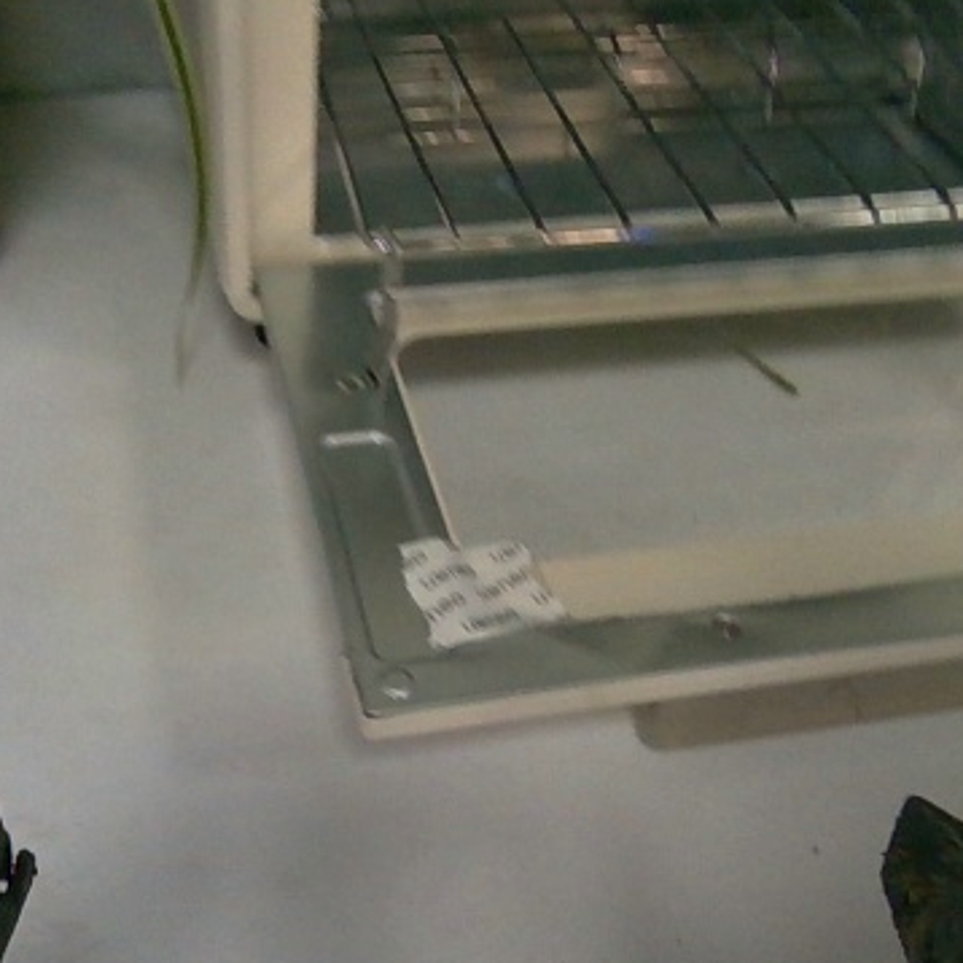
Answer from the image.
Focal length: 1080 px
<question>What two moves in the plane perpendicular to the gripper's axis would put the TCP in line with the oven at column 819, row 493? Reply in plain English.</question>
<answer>To center the oven at column 819, row 493 on the tool axis, the gripper moves 13.8 cm right and 5.5 cm down.</answer>
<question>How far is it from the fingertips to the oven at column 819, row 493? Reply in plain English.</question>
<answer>The oven at column 819, row 493 is located 26.6 cm from the end effector's fingertips.</answer>
